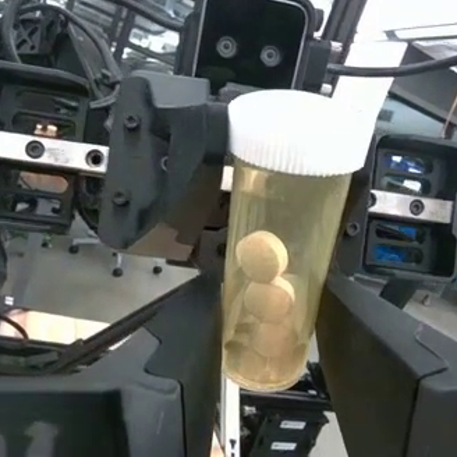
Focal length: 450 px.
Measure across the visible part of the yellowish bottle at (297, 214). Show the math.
True size ≈ 6.5 cm
Edge pixels: (292, 383), (301, 92)
Size in pixels = √((301 − 292)² + (383 − 92)²) = 291 px
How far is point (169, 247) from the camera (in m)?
0.13
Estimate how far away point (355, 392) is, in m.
0.08
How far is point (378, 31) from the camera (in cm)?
398.5
